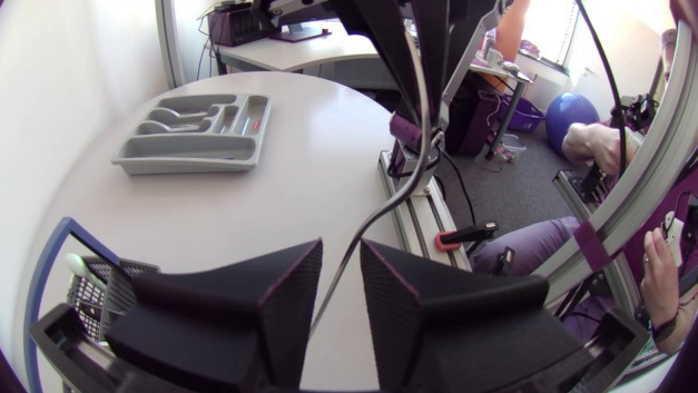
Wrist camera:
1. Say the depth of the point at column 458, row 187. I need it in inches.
Somewhere near 60 inches.
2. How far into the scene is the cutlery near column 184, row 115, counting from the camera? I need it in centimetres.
The camera is 54 centimetres from the cutlery near column 184, row 115.
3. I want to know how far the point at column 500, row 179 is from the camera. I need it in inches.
The point at column 500, row 179 sits about 64 inches away.
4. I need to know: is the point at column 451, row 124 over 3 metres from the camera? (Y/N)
N
